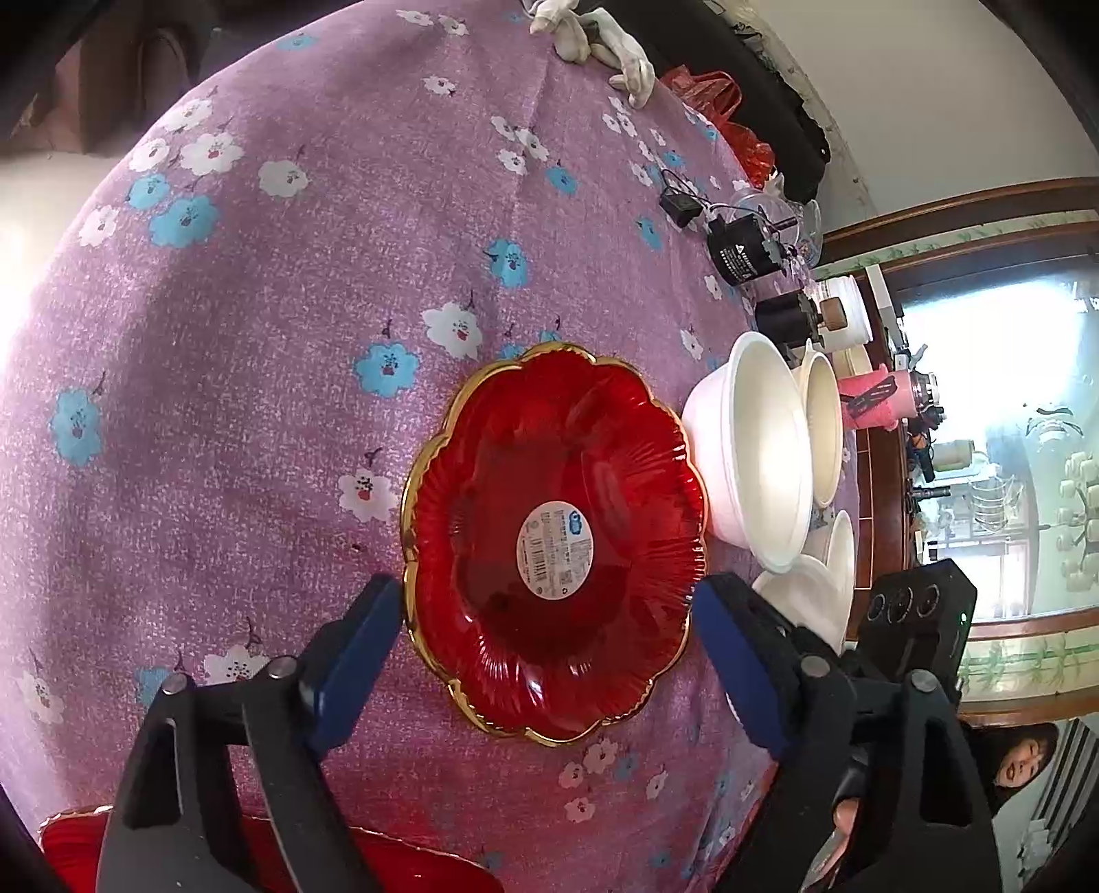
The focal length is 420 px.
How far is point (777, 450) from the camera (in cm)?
29.1
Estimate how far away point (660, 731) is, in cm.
21.9
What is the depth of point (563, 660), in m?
0.175
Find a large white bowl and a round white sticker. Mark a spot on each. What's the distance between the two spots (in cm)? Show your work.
Large white bowl: pixel (746, 426), depth ≈ 29.4 cm
Round white sticker: pixel (555, 534), depth ≈ 18.4 cm
Difference in the image plane ≈ 15.8 cm
Depth difference = 29.4 - 18.4 = 11.0 cm
Distance = √(difference in the image plane² + depth difference²) = √(15.8² + 11.0²) = 19.3 cm
